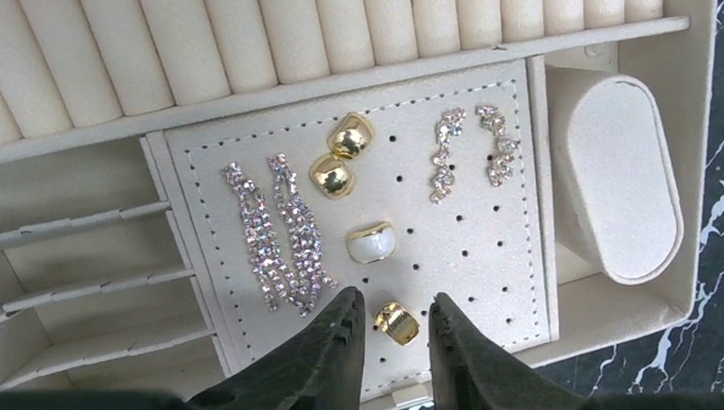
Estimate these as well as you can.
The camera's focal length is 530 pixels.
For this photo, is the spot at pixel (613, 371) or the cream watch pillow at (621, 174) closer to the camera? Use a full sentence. When the spot at pixel (613, 371) and the cream watch pillow at (621, 174) are compared by distance to the camera, the closer is the cream watch pillow at (621, 174).
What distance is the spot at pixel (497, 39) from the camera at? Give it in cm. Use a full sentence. The camera is separated from the spot at pixel (497, 39) by 15.4 centimetres.
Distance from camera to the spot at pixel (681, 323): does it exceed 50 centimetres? nope
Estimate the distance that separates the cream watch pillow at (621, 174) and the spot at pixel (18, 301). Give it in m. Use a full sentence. The real-world distance between the cream watch pillow at (621, 174) and the spot at pixel (18, 301) is approximately 0.174 metres.
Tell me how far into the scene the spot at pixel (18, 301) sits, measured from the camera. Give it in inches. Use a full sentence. From where the picture was taken, the spot at pixel (18, 301) is about 5.7 inches away.
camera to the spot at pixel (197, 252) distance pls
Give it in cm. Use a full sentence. The camera sees the spot at pixel (197, 252) at a depth of 14.8 centimetres.
